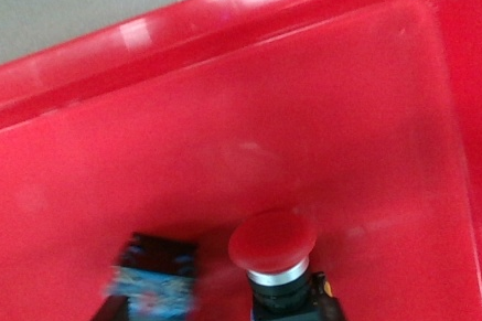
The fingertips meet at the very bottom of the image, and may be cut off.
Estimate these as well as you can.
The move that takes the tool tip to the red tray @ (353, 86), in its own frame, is five centimetres right, nine centimetres up and three centimetres forward.
